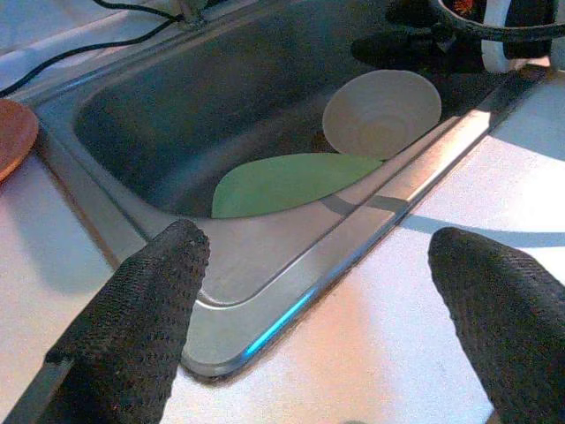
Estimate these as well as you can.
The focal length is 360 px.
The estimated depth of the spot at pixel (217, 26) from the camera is 19 inches.
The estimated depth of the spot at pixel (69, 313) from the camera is 7 inches.
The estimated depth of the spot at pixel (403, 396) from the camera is 5 inches.
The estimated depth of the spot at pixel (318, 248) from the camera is 7 inches.
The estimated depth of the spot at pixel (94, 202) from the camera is 10 inches.
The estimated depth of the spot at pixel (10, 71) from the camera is 17 inches.
